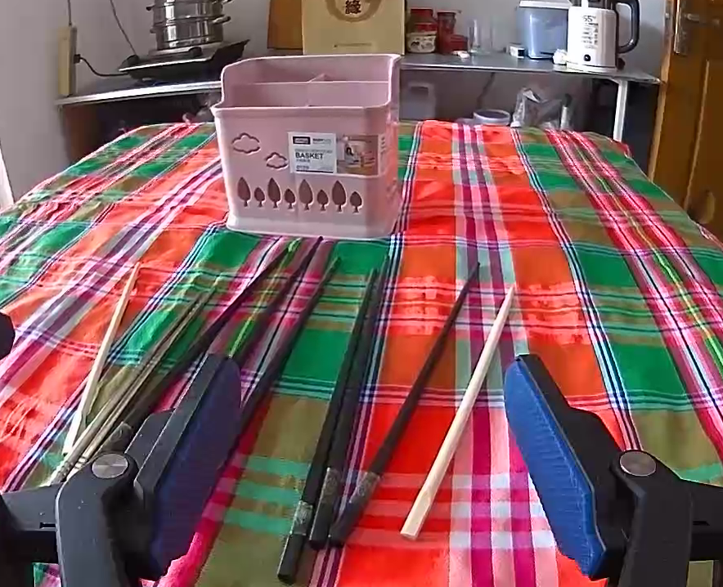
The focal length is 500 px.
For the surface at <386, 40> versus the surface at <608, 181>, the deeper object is the surface at <386, 40>.
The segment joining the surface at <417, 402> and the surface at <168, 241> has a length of 10.6 in.
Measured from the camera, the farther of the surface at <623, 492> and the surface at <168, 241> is the surface at <168, 241>.
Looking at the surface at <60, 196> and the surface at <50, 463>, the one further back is the surface at <60, 196>.
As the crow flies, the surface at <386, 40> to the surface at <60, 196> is 45.6 in.
